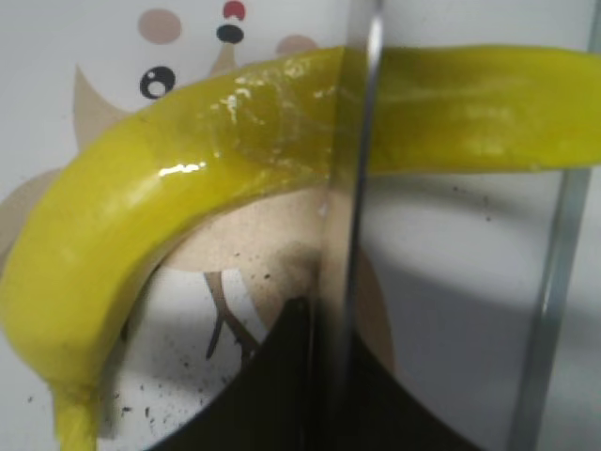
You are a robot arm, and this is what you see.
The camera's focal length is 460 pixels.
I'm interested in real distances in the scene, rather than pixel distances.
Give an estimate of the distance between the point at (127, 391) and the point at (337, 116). 105 millimeters.
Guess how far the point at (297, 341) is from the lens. 94 millimeters.
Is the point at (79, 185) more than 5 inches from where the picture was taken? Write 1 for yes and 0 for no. 0
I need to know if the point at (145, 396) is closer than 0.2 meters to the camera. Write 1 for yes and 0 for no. 1
